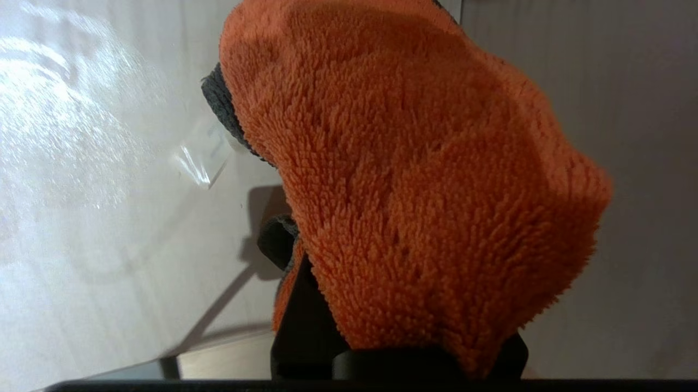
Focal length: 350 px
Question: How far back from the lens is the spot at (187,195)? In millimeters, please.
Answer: About 177 millimeters

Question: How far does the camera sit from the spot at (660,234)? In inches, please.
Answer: About 4.6 inches

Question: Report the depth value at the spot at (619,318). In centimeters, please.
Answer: About 13.5 centimeters

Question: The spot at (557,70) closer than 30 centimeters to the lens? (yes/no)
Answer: Yes

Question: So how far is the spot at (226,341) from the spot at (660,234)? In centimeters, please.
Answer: About 21.2 centimeters

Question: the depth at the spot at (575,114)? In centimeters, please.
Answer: About 13.7 centimeters

